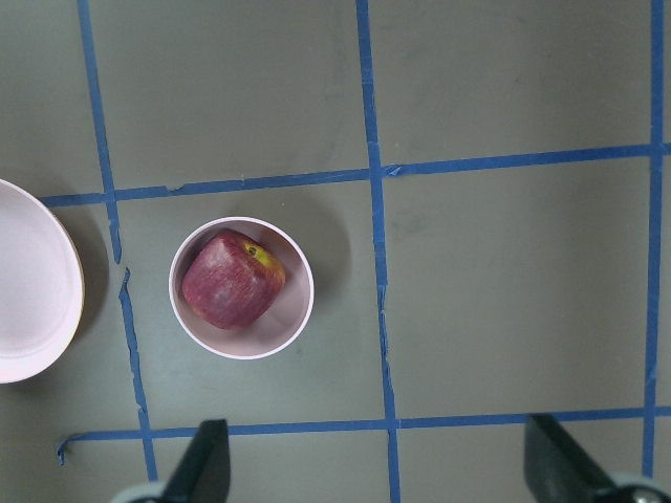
Operator: Relative to my fingertips, how far to the side is the apple? Reply in plain English.
Robot: It's 0.094 m left.
Operator: Tell me whether the bowl at [40, 271] sits left of the fingers. Reply YES or NO.
Robot: YES.
Operator: In the gripper's camera frame: up or down to point at the apple? Reply in plain English.
Robot: Up in the wrist-cam view.
Operator: How deep is the apple relative to the fingertips, in the gripper's pointing direction? Reply in plain English.
Robot: 0.220 m from the fingertips.
